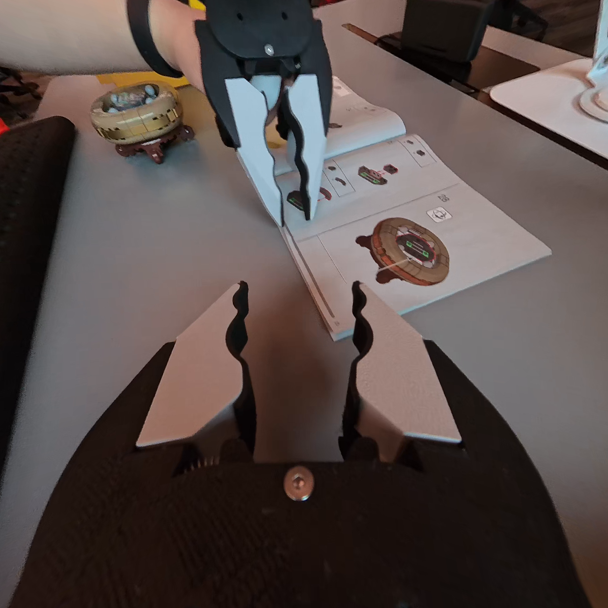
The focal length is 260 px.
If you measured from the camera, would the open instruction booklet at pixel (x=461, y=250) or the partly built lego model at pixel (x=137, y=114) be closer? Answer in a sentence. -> Of the open instruction booklet at pixel (x=461, y=250) and the partly built lego model at pixel (x=137, y=114), the camera is closer to the open instruction booklet.
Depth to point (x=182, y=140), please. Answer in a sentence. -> Point (x=182, y=140) is at a depth of 335 millimeters.
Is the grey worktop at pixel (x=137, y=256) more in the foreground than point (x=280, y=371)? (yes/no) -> no
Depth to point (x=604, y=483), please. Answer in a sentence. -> The picture puts point (x=604, y=483) at a depth of 121 millimeters.
